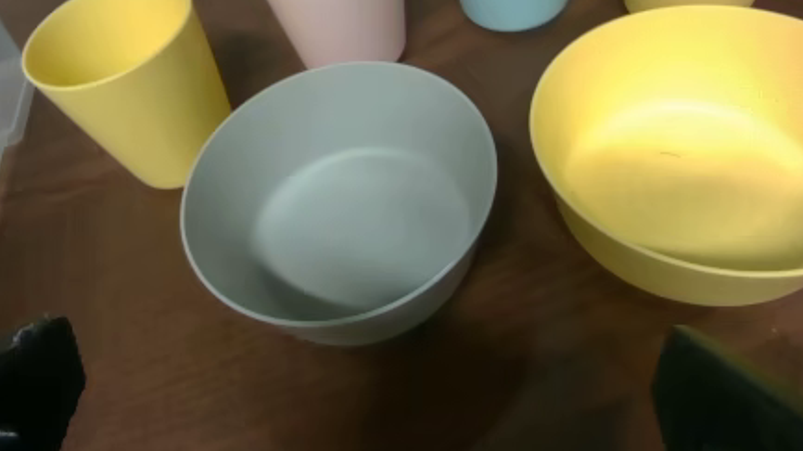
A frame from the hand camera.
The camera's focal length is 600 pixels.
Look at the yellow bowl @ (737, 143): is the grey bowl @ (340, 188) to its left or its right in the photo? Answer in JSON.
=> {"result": "left"}
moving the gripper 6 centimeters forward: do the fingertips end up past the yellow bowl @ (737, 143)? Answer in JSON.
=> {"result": false}
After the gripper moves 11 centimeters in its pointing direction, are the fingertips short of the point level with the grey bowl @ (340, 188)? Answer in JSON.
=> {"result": true}
